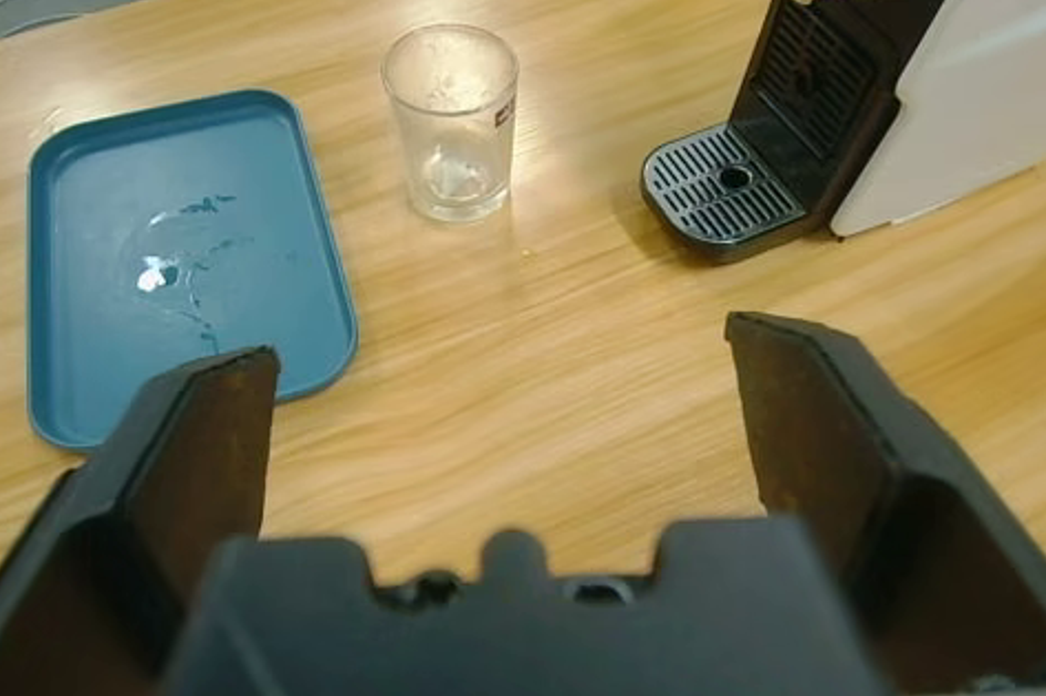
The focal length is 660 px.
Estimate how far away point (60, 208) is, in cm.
40.7
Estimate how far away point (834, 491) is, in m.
0.089
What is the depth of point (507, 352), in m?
0.365
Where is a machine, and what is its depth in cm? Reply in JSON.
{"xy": [927, 5], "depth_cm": 26.4}
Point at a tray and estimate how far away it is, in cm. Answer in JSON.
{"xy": [186, 257], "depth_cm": 39.0}
